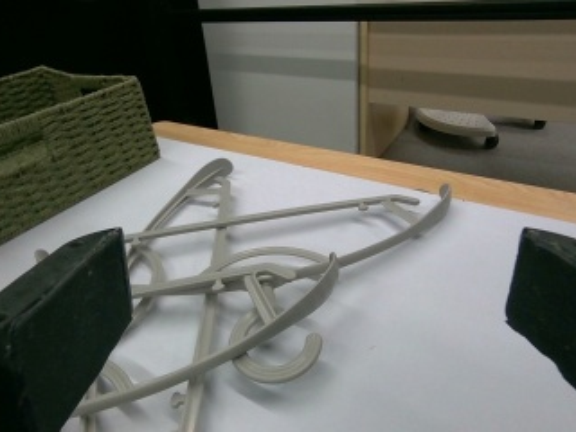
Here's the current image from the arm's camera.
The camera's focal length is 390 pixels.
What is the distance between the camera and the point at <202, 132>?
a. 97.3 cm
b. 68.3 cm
b. 68.3 cm
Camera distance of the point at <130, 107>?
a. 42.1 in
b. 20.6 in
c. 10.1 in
b. 20.6 in
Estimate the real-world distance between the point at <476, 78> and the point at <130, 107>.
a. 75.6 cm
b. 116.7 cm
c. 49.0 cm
b. 116.7 cm
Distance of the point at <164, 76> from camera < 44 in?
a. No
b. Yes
a. No
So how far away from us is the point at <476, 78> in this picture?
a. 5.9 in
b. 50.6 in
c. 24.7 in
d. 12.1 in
b. 50.6 in
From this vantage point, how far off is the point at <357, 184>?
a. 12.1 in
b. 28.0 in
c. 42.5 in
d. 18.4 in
d. 18.4 in
